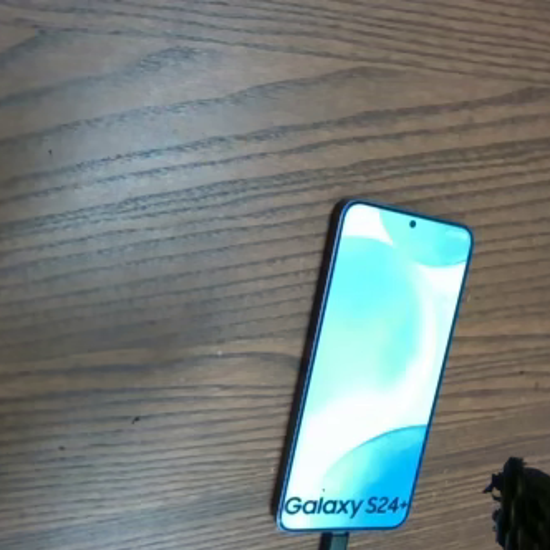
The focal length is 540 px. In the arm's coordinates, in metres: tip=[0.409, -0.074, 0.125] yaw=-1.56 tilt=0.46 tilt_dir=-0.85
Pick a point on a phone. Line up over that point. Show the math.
Phone: at (400, 250)
Where the gripper would land: (128, 332)
Gap right in the picture: about 0.121 m
Gap up in the picture: about 0.033 m
Picture right, in the arm's axes = (cos(yaw), sin(yaw)) = (cos(-1.56), sin(-1.56)) = (0.011, -1.000)
Picture up, in the arm's axes = (-sin(yaw), cos(yaw)) = (1.000, 0.011)
Move = gap right * picture right + gap up * picture up = 0.121 * (0.011, -1.000) + 0.033 * (1.000, 0.011) = (0.034, -0.121) m
New position = tip + move = (0.409, -0.074) + (0.034, -0.121) = (0.443, -0.195) m
Length of the move = sqrt(0.034^2 + (-0.121)^2) = 0.126 m
Already lined up (within 0.02 m)? 0.126 >= 0.02, so no
